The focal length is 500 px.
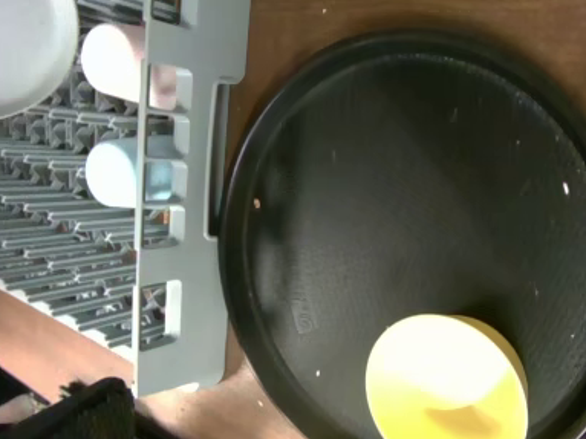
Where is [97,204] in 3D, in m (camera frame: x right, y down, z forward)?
(-0.233, -0.018, 0.643)

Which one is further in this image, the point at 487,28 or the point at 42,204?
the point at 42,204

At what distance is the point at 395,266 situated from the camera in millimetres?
398

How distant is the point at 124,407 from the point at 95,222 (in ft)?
1.804

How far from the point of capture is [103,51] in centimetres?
44.4

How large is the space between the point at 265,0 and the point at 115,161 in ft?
0.653

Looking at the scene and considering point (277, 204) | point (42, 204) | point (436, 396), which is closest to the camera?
point (436, 396)

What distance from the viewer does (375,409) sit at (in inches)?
14.87

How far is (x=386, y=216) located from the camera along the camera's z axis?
40.0cm

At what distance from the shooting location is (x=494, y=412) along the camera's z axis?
0.345m

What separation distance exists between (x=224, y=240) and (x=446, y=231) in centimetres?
22.4

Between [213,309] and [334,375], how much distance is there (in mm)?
146

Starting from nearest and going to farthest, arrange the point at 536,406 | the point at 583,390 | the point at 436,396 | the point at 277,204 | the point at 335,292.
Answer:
the point at 583,390 → the point at 536,406 → the point at 436,396 → the point at 335,292 → the point at 277,204

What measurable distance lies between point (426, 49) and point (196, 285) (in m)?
0.302

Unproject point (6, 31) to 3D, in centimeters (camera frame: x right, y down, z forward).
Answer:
(-24.8, -16.5, 47.7)

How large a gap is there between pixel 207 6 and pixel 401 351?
0.336 metres

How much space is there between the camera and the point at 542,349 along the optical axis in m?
0.326

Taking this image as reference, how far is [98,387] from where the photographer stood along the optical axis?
0.302 ft

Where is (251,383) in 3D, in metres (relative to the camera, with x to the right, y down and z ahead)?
(-0.040, 0.169, 0.523)

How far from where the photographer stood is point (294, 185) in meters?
0.459

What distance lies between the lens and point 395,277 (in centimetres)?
39.9

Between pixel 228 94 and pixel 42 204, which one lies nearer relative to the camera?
pixel 228 94

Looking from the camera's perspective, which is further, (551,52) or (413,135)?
(413,135)
